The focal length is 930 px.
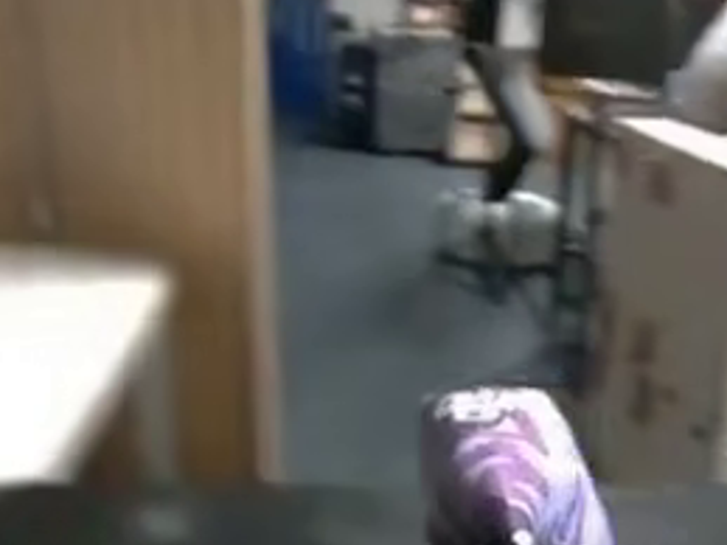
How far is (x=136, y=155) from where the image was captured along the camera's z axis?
120.9 cm

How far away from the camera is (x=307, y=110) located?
290.17 inches

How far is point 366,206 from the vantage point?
4.983 meters

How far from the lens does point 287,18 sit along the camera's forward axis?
7170mm

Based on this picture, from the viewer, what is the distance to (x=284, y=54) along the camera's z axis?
727.0 cm

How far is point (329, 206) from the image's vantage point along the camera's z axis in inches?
195.35

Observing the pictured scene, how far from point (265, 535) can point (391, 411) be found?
6.750 ft

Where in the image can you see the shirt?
(512, 473)

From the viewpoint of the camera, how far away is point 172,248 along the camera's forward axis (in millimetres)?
1180

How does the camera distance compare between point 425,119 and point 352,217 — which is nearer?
point 352,217

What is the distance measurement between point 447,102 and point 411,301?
2.959 metres

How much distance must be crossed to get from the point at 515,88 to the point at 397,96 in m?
2.949

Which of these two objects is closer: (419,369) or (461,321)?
(419,369)

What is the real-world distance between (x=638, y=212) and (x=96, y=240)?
979 millimetres

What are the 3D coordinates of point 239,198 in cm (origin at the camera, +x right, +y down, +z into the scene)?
(-13.3, -8.0, 105.7)

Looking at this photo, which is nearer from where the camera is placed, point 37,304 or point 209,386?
point 37,304

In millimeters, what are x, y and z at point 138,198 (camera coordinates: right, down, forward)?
(-279, -91, 1223)

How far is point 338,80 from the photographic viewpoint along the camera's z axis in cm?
682.2
